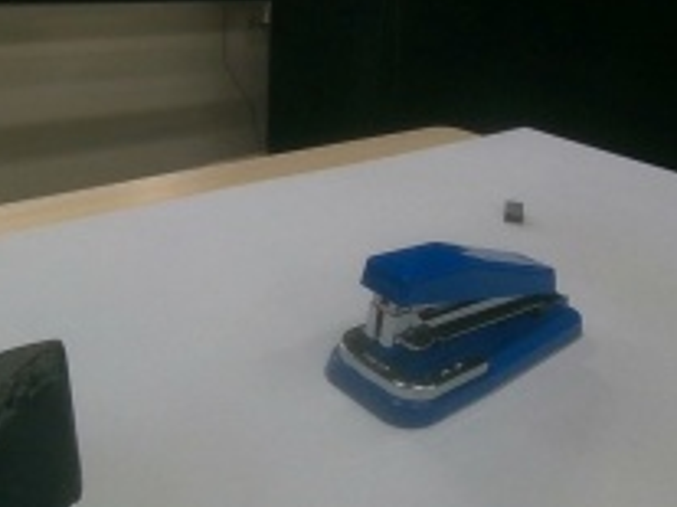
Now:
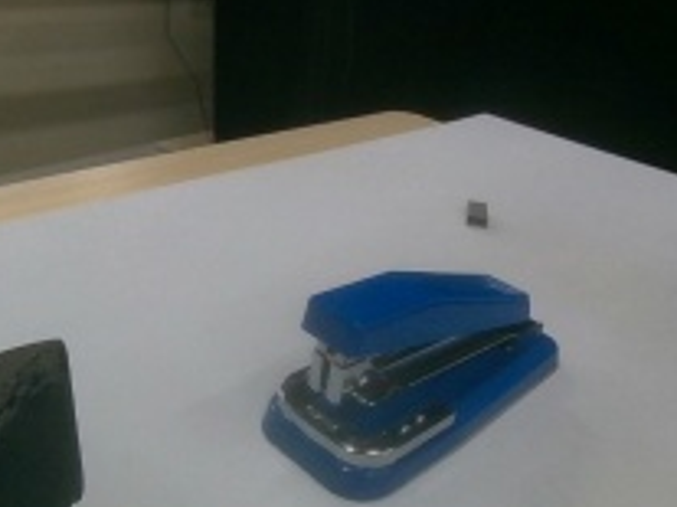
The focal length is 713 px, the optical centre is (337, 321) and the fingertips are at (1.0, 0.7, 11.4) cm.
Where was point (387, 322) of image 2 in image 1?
[432, 277]
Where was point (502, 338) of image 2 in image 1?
[531, 305]
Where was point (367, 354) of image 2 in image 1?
[415, 305]
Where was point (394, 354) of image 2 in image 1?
[437, 309]
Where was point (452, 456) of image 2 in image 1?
[487, 399]
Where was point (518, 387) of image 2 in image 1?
[545, 347]
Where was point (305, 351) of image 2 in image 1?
[361, 313]
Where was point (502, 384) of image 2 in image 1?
[531, 343]
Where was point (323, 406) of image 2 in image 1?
[377, 352]
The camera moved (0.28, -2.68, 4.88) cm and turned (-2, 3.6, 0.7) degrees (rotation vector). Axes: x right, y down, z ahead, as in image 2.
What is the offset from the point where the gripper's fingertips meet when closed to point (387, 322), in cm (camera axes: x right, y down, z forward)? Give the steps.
In image 1: (432, 277)
Lens distortion: small
Without the rotation = (432, 277) rotated by (2, -3.6, -0.7) degrees = (386, 251)
Disparity in y = 251 − 322 = -71 px
Pixels from centre = 251 − 321 = -70 px
Depth = (focal length × move down − pixels from centre × move ahead) ÷ disparity = (713 × (-2.68) − (-70) × 4.88) ÷ (-71) = (-1910.84 − (-341.6)) ÷ (-71) = -1569.24 ÷ (-71) = 22.1 cm
Right of the camera = (x − centre x) × depth ÷ focal length = (387 − 337) × 22.1 ÷ 713 = 1.5 cm
Down from the camera = (y − centre y) × depth ÷ focal length = (322 − 321) × 22.1 ÷ 713 = 0.0 cm
From the fingertips = (right, down, depth) − fingertips = (1.5, 0.0, 22.1) − (1.0, 0.7, 11.4) = (0.5, -0.7, 10.7) cm
If I closed now, would that point be between the fingertips? no
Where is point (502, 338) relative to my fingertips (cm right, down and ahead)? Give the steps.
In image 1: (531, 305)
Lens distortion: small
Without the rotation = (531, 305) rotated by (2, -3.6, -0.7) degrees = (484, 278)
Disparity in y = 278 − 338 = -60 px
Pixels from centre = 278 − 321 = -43 px
Depth = (focal length × move down − pixels from centre × move ahead) ÷ disparity = (713 × (-2.68) − (-43) × 4.88) ÷ (-60) = (-1910.84 − (-209.84)) ÷ (-60) = -1701 ÷ (-60) = 28.4 cm
Right of the camera = (x − centre x) × depth ÷ focal length = (502 − 337) × 28.4 ÷ 713 = 6.6 cm
Down from the camera = (y − centre y) × depth ÷ focal length = (338 − 321) × 28.4 ÷ 713 = 0.7 cm
From the fingertips = (right, down, depth) − fingertips = (6.6, 0.7, 28.4) − (1.0, 0.7, 11.4) = (5.6, 0.0, 17.0) cm
If I closed now, would that point be between the fingertips? no
